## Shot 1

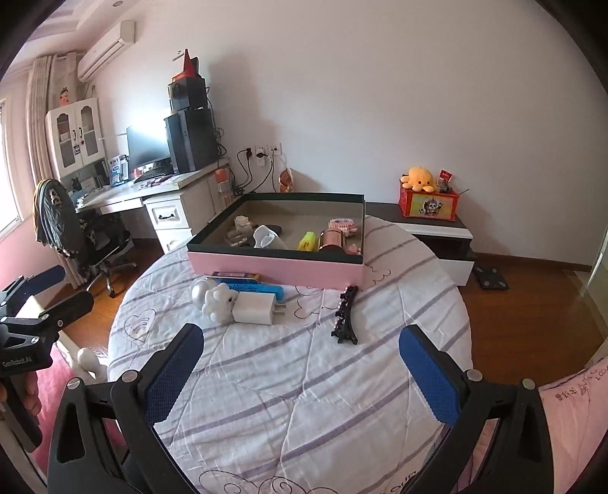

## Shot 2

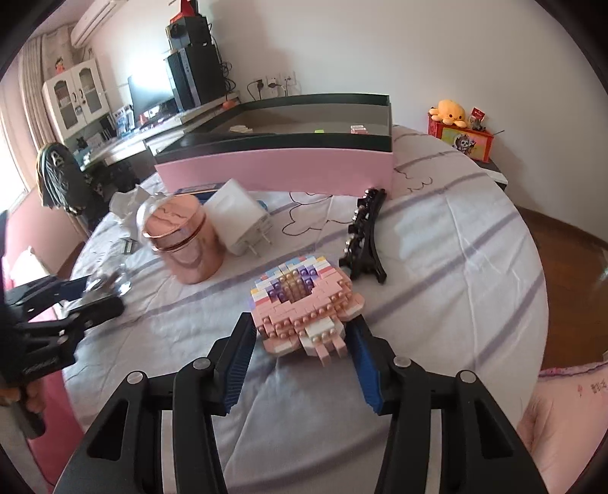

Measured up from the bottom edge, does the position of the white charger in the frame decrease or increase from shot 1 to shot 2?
increase
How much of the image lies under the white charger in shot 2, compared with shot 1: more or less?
more
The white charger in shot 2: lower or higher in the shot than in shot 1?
higher
